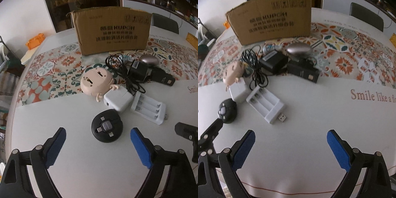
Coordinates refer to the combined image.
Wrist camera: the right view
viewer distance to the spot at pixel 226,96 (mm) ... 194
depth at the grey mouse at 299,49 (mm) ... 198
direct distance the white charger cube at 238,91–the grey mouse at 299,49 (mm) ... 164
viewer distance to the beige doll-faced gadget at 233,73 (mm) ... 169
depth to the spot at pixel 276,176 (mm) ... 134
